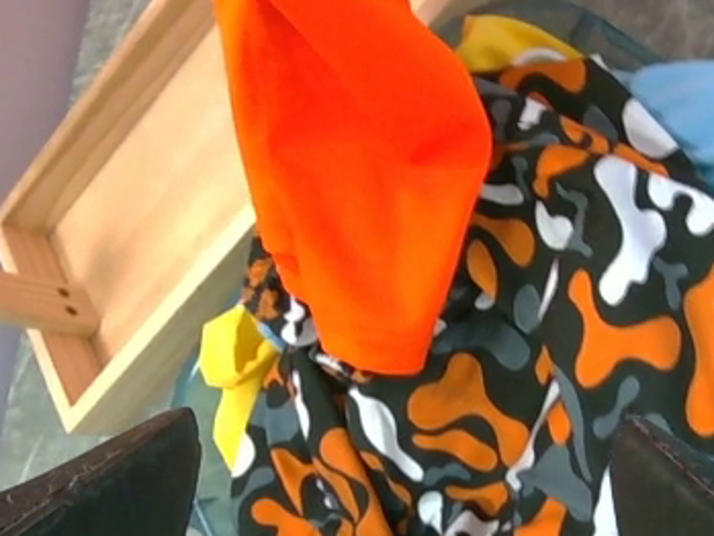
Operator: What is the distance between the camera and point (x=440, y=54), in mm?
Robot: Approximately 310 mm.
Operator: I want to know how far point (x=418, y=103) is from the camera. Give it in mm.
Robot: About 314 mm.
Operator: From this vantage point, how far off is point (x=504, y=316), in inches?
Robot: Its depth is about 14.7 in.
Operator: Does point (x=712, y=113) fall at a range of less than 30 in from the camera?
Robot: yep
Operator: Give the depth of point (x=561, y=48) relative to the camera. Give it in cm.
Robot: About 39.1 cm.
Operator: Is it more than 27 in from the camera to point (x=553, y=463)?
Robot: nope
